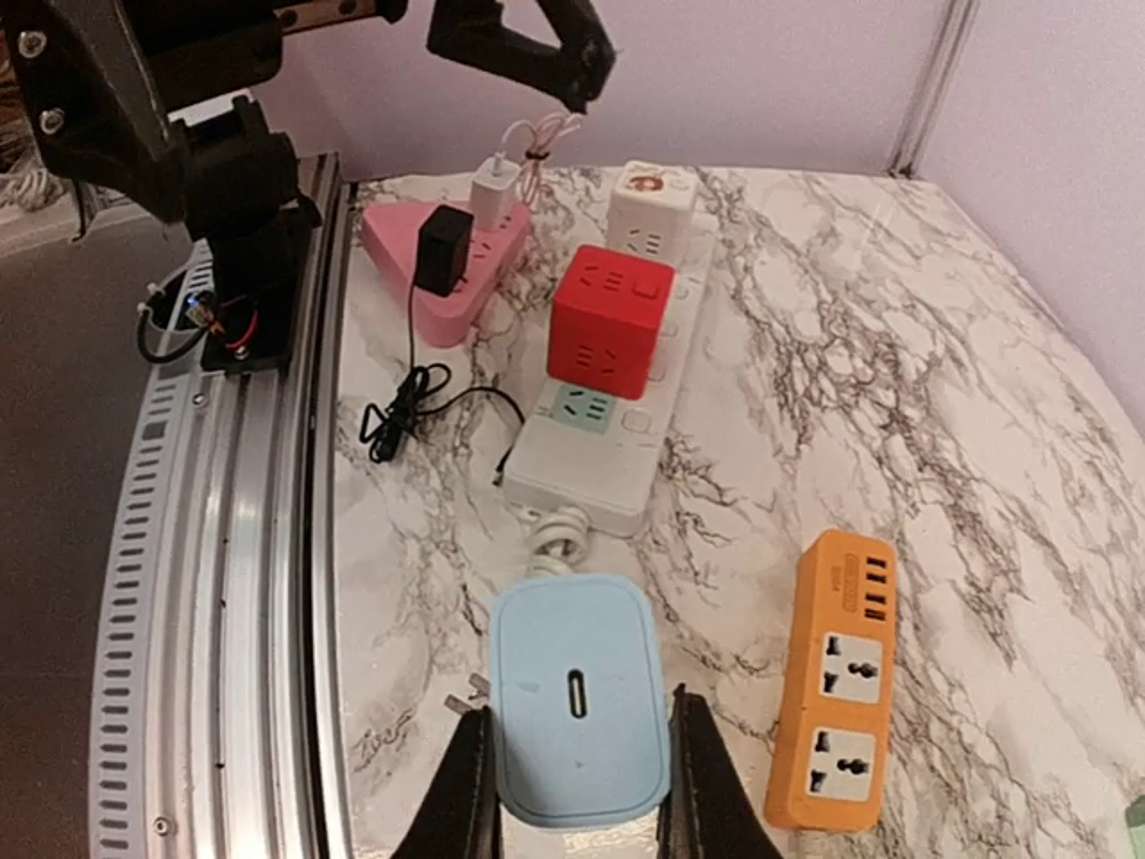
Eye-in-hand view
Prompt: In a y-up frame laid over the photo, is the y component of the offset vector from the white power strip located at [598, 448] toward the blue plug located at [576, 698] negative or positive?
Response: negative

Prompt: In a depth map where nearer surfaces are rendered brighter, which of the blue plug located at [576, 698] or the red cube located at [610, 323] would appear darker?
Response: the red cube

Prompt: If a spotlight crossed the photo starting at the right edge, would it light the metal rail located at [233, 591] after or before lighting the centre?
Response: after

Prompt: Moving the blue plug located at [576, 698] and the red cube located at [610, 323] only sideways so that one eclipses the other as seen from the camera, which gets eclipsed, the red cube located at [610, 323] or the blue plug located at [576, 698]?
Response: the red cube

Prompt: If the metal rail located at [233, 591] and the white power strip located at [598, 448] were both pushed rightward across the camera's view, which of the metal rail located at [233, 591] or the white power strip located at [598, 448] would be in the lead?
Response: the white power strip

